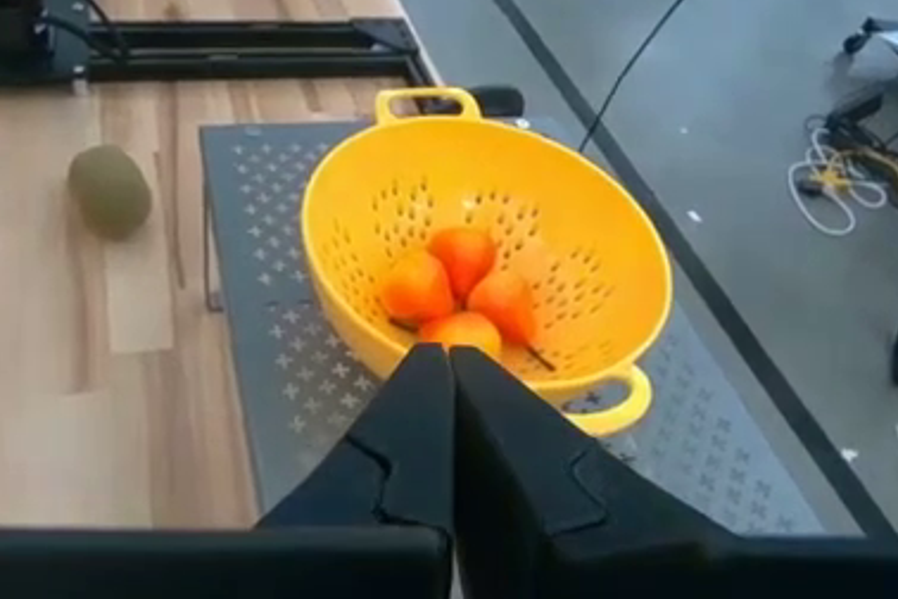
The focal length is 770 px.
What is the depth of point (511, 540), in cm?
7.0
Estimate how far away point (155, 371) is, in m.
0.504
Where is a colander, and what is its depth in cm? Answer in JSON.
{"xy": [428, 174], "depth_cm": 37.6}
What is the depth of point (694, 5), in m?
3.067
